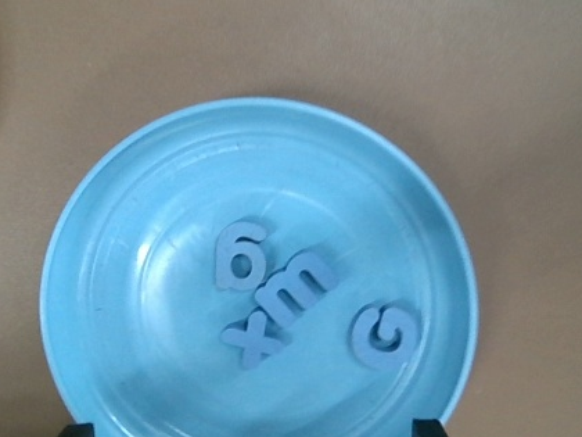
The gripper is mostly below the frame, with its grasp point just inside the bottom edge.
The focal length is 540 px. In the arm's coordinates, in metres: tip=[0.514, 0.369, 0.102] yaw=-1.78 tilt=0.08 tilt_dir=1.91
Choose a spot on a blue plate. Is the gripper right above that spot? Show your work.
Blue plate: pixel (254, 364)
Going straight down, the gripper lands at: (279, 328)
Error right in the picture ~ -0.013 m
Error up in the picture ~ -0.019 m
Picture right, in the arm's axes = (cos(yaw), sin(yaw)) = (cos(-1.78), sin(-1.78)) = (-0.208, -0.978)
Picture up, in the arm's axes = (-sin(yaw), cos(yaw)) = (0.978, -0.208)
Move = error right * picture right + error up * picture up = -0.013 * (-0.208, -0.978) + (-0.019) * (0.978, -0.208) = (-0.016, 0.017) m
Goal = tip + move = (0.514, 0.369) + (-0.016, 0.017) = (0.498, 0.386) m
Length of the move = sqrt((-0.016)**2 + 0.017**2) = 0.023 m
Lined up (within 0.02 m)? 0.023 >= 0.02, so no
